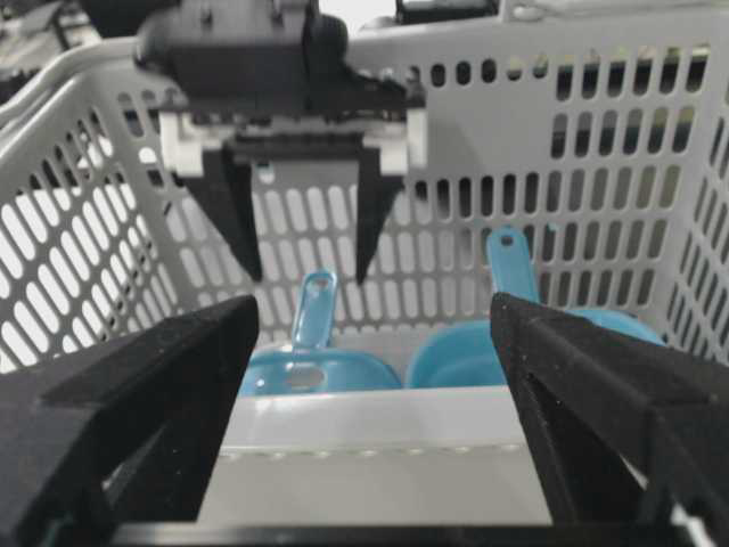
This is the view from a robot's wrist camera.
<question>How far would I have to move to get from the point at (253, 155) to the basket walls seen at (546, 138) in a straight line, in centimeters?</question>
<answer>Around 20.9 cm.</answer>
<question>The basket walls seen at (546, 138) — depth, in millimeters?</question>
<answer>Around 466 mm.</answer>
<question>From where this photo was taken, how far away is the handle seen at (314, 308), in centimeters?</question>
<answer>Around 48.4 cm.</answer>
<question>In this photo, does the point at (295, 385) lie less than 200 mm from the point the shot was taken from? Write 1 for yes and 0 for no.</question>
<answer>0</answer>
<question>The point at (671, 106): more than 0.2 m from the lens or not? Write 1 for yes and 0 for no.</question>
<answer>1</answer>
